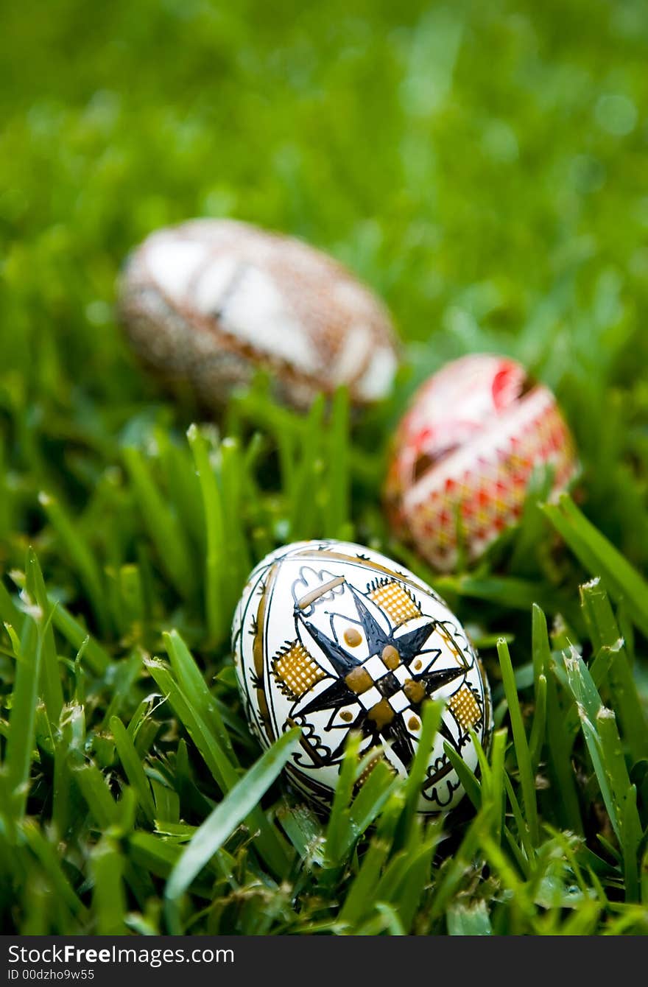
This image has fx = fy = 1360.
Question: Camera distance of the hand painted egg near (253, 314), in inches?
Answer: 13.9

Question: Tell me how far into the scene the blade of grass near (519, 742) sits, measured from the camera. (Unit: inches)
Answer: 9.9

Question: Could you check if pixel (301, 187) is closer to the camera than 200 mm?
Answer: no

